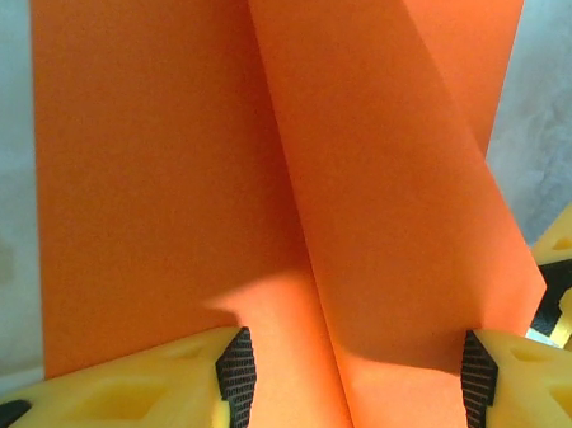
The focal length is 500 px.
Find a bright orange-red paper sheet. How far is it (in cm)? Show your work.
Location: (190, 178)
Opposite edges: (36, 165), (483, 162)
Size in the image = √((483 - 36)² + (165 - 162)²) = 447 px
Physical size ≈ 6.8 cm
Distance from the camera = focal length × physical size / size in the image = 500 × 6.8 / 447 = 7.6 cm
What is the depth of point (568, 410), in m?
0.071
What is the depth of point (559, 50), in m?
0.150
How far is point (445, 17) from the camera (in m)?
0.107
